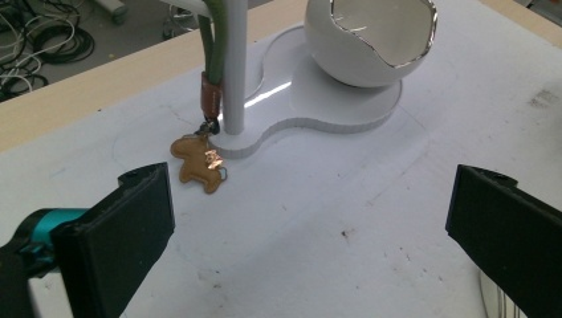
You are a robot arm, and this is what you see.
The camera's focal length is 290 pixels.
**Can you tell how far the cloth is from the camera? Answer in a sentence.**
I'd need a view that shows the cloth, and this one doesn't.

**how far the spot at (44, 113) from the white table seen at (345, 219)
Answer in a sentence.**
The distance is about 32.7 centimeters.

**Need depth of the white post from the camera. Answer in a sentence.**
I'd estimate 20.1 centimeters.

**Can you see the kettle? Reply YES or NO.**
NO

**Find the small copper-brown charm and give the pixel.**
(200, 159)

